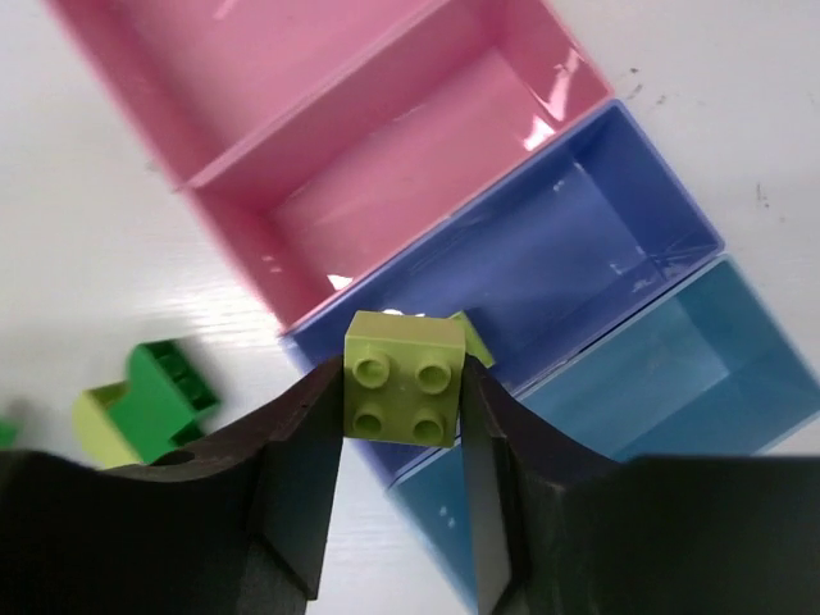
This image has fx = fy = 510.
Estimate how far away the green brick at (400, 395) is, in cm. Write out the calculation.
Actual size ≈ 3.4 cm
Edge pixels: (396, 441), (407, 317)
Size in pixels = √((407 - 396)² + (441 - 317)²) = 124 px
Depth = focal length × actual size / size in pixels = 510 × 3.4 / 124 = 14.0 cm
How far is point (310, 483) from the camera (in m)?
0.111
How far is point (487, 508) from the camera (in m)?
0.102
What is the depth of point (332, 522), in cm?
27.8
